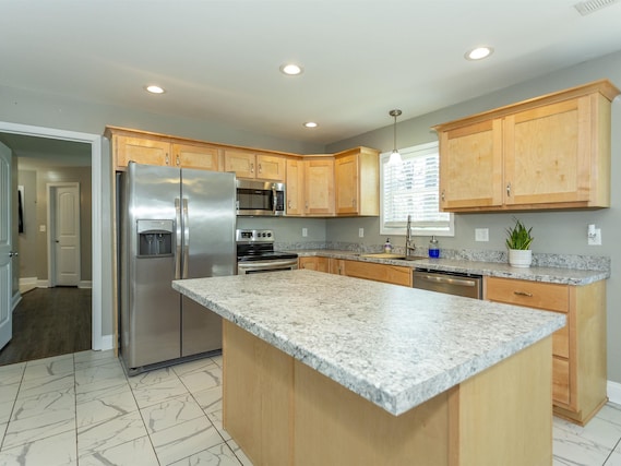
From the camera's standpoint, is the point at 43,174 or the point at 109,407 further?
the point at 43,174

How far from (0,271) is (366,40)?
3860 millimetres

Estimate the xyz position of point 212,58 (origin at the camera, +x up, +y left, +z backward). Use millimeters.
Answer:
(1256, 703, -2488)

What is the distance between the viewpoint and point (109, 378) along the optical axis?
282cm

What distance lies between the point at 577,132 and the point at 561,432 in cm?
188

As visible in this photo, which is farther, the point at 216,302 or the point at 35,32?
the point at 35,32

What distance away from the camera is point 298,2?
1.86 meters

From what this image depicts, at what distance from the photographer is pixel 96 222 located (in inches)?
133

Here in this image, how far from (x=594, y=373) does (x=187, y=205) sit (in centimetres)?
330

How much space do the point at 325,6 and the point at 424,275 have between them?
2086 mm

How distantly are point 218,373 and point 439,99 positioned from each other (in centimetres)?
316

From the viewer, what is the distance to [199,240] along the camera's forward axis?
3146 mm

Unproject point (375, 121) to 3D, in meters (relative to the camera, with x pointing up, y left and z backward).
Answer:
(1.28, -0.76, -3.91)

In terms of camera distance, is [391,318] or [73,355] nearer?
[391,318]

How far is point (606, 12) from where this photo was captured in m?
1.88

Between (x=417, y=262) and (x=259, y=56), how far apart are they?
207cm

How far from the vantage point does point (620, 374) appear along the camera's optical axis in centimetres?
227

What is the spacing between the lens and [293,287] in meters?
1.74

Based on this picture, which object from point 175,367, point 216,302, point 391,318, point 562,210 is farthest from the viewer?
point 175,367

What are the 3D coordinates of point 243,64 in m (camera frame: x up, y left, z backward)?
(1.26, 0.50, -2.58)

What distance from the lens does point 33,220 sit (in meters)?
7.01

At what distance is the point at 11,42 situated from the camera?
2.32m

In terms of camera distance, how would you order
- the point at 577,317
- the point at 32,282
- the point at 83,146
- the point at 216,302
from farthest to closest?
the point at 32,282
the point at 83,146
the point at 577,317
the point at 216,302
